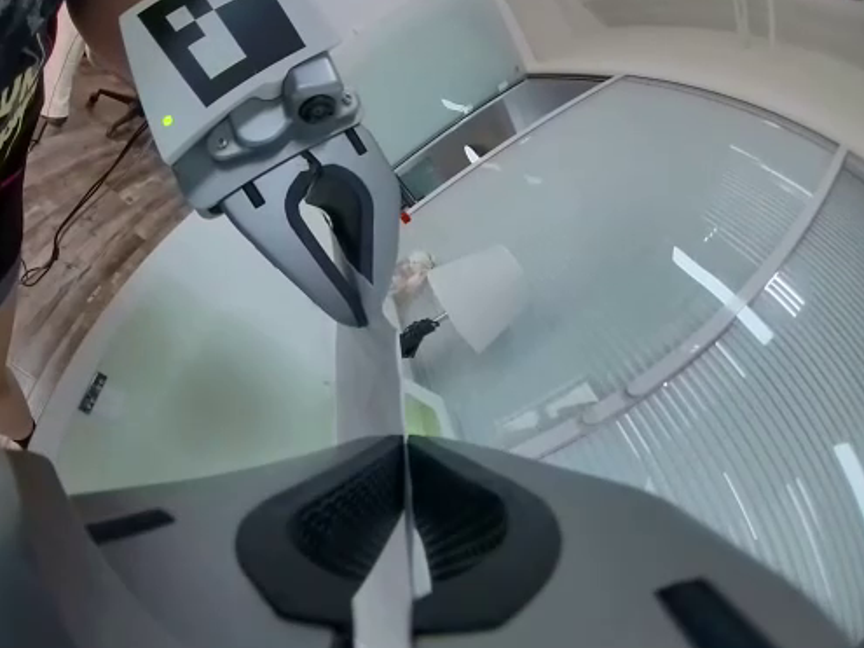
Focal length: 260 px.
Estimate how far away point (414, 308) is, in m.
0.729
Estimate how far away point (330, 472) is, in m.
0.069
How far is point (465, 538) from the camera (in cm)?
6.1
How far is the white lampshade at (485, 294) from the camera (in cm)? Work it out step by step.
Real size ≈ 14.1 cm
Edges: (447, 315), (523, 275)
Apparent size = sqrt((523 - 447)^2 + (315 - 275)^2) = 86 px
Distance = focal length * real size / apparent size = 260 * 14.1 / 86 = 42.6 cm
